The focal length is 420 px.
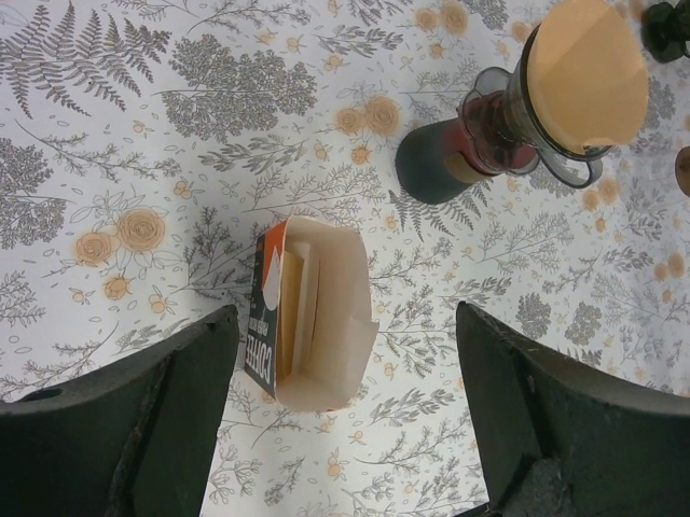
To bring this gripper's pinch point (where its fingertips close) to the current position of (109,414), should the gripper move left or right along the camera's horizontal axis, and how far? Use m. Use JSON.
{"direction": "left", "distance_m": 0.038}

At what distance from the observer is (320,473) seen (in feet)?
1.40

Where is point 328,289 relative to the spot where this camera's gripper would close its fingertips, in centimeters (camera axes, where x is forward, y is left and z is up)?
(24.0, 1.9, -0.7)

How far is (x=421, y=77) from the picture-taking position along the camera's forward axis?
0.50m

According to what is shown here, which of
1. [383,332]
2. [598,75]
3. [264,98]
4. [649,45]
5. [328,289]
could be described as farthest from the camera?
[649,45]

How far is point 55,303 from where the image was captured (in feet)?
1.15

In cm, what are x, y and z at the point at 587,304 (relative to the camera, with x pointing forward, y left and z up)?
(57.9, -32.5, -6.2)

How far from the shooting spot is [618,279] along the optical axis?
0.60m

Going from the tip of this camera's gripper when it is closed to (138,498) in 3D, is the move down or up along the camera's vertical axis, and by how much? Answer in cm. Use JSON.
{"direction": "down", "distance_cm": 2.6}

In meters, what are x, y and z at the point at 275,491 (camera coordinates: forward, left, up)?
(0.410, 0.074, -0.227)

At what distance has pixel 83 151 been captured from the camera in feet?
1.20

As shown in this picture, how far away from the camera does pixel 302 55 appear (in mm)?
446

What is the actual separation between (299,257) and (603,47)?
11.93 inches

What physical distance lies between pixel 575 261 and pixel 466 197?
19.4 cm

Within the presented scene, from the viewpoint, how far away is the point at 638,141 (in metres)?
0.64

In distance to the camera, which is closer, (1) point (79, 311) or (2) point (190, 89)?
(1) point (79, 311)

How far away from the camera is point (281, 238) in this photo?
301 millimetres

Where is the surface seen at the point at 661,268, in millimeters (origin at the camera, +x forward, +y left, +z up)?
(642, -476, -14)

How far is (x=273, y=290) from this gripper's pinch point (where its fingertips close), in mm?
185

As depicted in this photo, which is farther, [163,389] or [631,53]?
[631,53]

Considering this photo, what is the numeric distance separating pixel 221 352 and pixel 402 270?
0.36 metres

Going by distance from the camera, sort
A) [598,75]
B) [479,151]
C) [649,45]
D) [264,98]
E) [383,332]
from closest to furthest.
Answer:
[598,75] → [479,151] → [264,98] → [383,332] → [649,45]

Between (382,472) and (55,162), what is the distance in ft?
1.43

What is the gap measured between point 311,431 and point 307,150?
289 millimetres

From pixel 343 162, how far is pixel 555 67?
0.759ft

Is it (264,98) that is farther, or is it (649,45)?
(649,45)

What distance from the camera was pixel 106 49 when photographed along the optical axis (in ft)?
1.24
